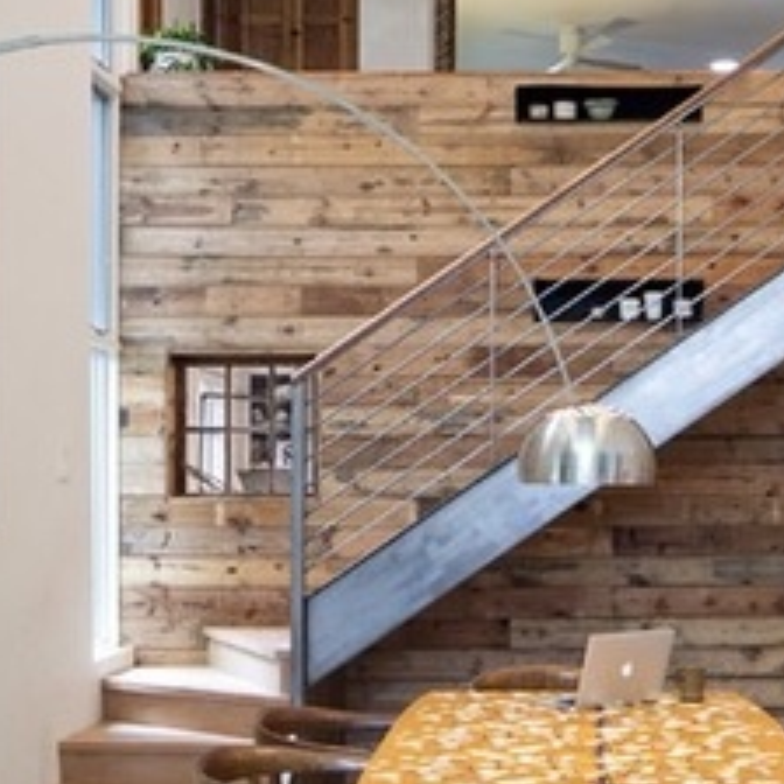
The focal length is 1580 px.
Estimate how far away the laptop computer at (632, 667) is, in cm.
450.4
